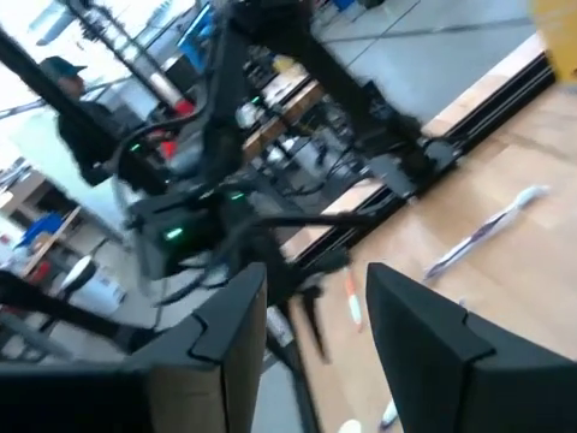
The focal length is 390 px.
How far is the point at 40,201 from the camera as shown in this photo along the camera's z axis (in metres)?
5.015

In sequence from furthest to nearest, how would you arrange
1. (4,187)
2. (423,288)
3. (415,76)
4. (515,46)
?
(4,187) > (415,76) > (515,46) > (423,288)

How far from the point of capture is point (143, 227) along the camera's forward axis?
1.205 ft

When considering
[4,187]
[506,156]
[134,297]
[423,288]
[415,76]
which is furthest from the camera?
[4,187]

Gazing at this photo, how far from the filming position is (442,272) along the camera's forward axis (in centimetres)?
53.9

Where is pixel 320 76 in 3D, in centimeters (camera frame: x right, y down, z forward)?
(4.8, -21.1, 58.5)

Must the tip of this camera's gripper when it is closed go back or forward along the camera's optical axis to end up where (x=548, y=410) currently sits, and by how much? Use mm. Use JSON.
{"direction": "back", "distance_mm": 64}

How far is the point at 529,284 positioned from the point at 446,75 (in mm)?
2910

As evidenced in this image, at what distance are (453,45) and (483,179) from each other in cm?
315.8

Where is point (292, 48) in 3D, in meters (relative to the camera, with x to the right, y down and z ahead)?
(0.006, -0.239, 0.552)

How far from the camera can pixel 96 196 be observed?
200.83 inches

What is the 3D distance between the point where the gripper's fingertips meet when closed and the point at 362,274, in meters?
0.557

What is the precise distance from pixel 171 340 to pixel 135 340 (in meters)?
0.756

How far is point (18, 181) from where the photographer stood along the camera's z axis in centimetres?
483.0

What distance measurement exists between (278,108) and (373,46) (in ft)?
10.905

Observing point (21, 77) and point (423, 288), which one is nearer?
point (423, 288)

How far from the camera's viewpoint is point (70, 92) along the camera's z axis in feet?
1.845

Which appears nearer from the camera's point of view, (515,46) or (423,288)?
(423,288)

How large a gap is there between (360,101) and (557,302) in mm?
384

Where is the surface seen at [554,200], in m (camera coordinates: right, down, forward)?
(0.339, -0.021, 0.496)

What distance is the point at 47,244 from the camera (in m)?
4.386

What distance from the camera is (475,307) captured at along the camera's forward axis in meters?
0.467

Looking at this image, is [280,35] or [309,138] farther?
[309,138]

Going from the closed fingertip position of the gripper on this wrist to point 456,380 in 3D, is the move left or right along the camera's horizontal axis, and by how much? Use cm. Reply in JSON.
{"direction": "right", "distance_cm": 1.8}

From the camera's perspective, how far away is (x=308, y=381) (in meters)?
0.571

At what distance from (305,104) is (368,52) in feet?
10.550

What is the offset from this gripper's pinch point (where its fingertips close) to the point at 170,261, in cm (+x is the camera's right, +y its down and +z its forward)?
(-12.2, 2.5, 25.9)
